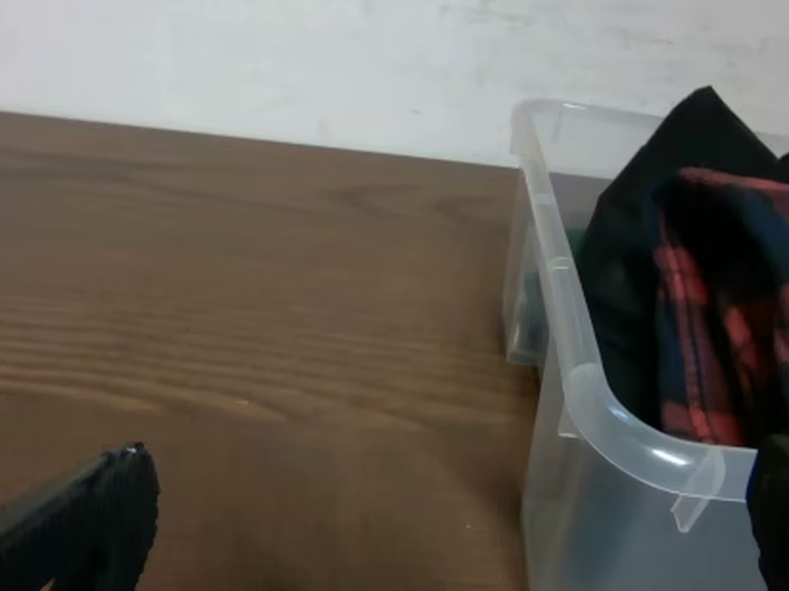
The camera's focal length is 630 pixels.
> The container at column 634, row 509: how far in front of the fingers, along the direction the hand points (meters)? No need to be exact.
0.05m
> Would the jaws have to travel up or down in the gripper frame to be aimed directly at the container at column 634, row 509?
Down
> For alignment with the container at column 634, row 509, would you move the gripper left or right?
Right
